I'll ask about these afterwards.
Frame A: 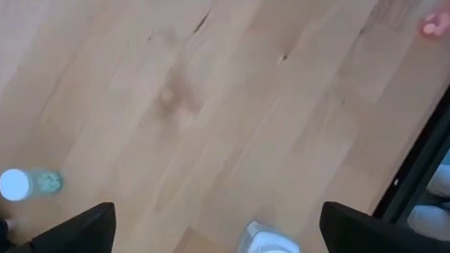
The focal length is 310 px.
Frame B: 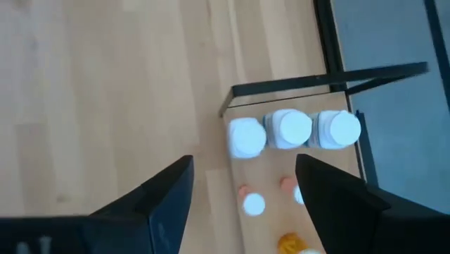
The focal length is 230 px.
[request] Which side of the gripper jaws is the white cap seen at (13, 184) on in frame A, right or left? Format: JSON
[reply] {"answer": "left"}
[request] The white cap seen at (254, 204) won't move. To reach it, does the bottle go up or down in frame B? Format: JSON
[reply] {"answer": "down"}
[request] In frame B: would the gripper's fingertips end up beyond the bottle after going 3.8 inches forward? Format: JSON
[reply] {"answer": false}
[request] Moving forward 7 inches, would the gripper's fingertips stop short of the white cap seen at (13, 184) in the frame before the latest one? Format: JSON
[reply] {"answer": false}
